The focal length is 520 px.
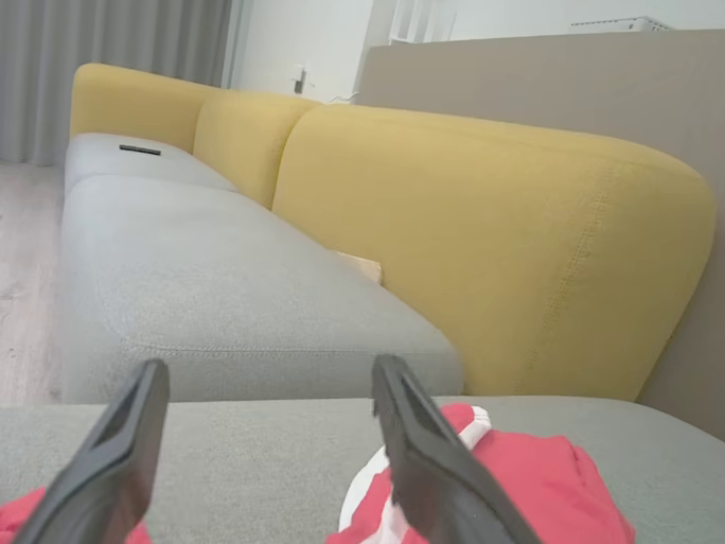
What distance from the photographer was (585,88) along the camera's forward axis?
1.158m

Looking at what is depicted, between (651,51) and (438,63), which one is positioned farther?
(438,63)

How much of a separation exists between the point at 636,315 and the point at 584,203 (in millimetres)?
205

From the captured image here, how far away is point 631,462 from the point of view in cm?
51.8

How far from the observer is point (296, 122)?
1693 mm

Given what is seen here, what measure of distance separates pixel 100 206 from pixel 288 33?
1.775 meters

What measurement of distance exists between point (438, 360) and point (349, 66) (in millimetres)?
1497

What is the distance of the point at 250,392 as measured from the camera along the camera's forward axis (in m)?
0.620

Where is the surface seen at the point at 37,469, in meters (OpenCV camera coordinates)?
(-0.200, 0.121, 0.280)

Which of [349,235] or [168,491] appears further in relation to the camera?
[349,235]

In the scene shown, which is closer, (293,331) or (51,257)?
(293,331)

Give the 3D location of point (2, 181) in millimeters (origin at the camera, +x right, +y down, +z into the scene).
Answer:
(-1881, -494, 2487)

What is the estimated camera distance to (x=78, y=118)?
2480 millimetres

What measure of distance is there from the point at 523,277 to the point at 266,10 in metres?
2.556

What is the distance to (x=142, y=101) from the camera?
8.358ft

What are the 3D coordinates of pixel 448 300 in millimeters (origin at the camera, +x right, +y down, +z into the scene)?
(146, 52, 944)

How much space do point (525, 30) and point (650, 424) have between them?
1.319 metres

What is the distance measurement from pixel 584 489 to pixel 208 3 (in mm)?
3718

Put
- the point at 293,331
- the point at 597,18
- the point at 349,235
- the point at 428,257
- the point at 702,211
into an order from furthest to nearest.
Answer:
the point at 597,18 > the point at 349,235 > the point at 428,257 > the point at 702,211 > the point at 293,331

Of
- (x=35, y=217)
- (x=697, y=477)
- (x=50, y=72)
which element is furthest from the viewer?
(x=50, y=72)

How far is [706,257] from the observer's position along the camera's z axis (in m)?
0.884

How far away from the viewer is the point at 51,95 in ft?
9.982

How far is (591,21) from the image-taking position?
4.799ft
